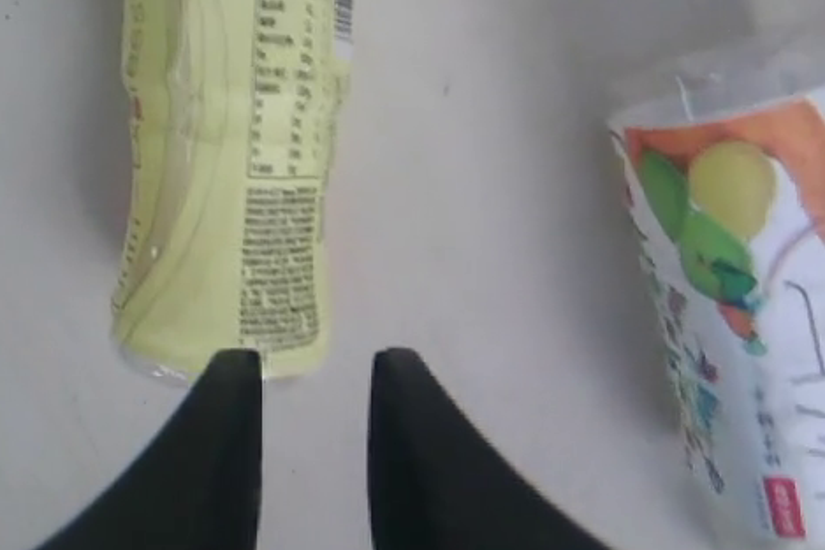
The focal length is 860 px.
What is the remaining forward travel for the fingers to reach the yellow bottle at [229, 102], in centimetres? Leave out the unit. 10.8
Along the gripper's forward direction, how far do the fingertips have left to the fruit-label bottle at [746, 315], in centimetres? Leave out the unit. 9.1
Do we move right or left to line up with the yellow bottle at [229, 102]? left
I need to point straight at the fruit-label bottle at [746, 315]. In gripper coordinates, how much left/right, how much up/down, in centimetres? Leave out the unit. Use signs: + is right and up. (+11.1, -3.9)
